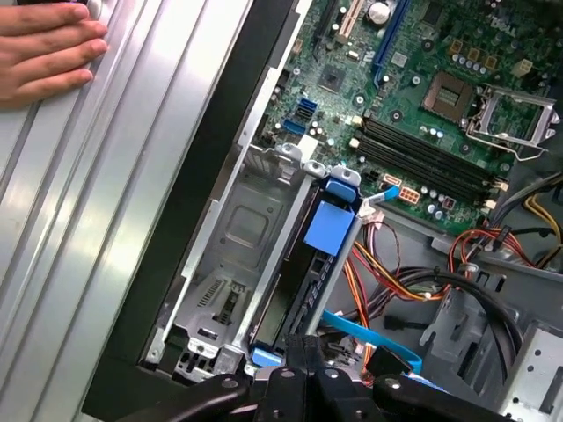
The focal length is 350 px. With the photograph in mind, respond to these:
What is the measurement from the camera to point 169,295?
186mm

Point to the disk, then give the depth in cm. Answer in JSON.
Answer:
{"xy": [325, 234], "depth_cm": 19.8}

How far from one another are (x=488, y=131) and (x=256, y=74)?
10.58 inches

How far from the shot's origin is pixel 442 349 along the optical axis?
0.302 m

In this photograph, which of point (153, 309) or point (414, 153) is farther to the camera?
point (414, 153)

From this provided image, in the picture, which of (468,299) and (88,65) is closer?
(468,299)

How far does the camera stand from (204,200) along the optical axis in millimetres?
180

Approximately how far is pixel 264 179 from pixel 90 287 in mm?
212

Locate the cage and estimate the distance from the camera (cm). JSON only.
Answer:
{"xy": [237, 229], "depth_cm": 35.2}

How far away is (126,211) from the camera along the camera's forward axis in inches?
13.97

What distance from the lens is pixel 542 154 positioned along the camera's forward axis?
31.6 centimetres

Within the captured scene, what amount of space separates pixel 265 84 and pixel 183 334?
5.64 inches

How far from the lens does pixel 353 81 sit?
335 millimetres

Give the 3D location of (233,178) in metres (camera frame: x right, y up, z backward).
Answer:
(-0.026, 0.020, -0.187)

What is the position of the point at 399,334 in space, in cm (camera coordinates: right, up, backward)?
(12.3, -12.3, -35.9)

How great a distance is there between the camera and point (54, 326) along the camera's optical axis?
14.10 inches

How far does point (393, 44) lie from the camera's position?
335mm

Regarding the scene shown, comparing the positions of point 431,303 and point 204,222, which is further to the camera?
point 431,303

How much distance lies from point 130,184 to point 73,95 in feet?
0.350
